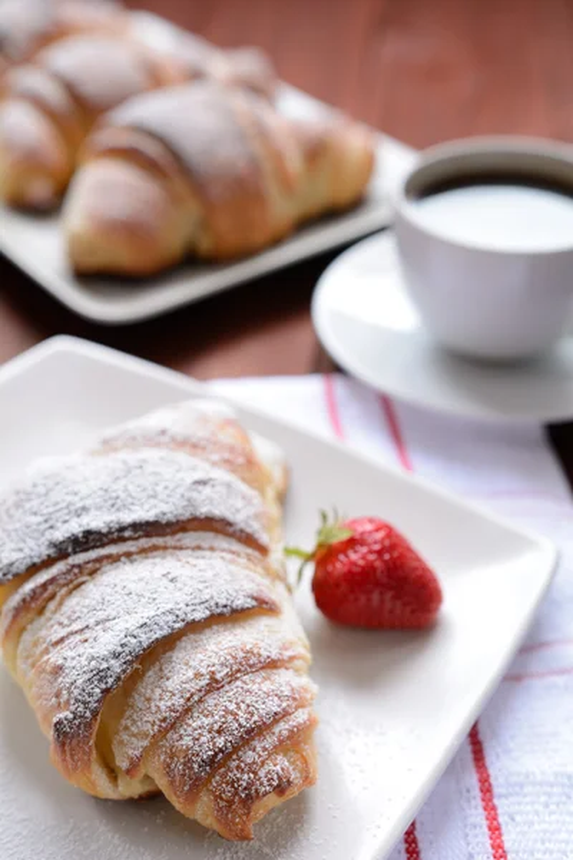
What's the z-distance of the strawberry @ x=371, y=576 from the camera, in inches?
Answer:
Around 17.4 inches.
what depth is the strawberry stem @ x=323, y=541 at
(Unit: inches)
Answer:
17.8 inches.
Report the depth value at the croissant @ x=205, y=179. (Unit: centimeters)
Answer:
61.8 centimeters or so.
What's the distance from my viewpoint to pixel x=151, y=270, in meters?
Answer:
Somewhere near 0.610 meters.
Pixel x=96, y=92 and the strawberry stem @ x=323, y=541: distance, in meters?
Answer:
0.301 meters or so.
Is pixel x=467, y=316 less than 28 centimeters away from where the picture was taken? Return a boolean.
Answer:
false
